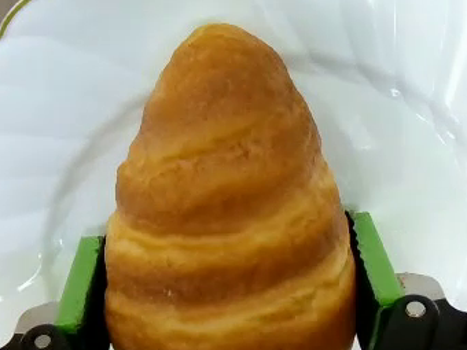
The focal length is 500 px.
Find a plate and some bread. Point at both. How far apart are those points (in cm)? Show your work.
Plate: pixel (442, 100), depth: about 12.5 cm
Bread: pixel (230, 260), depth: about 10.2 cm
Difference across the image: about 7.0 cm
Depth difference = 12.5 - 10.2 = 2.3 cm
Straight-line distance = sqrt(difference across the image^2 + depth difference^2) = sqrt(7.0^2 + 2.3^2) = 7.4 cm
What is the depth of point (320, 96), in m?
0.13
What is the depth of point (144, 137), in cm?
11.1
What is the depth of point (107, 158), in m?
0.13
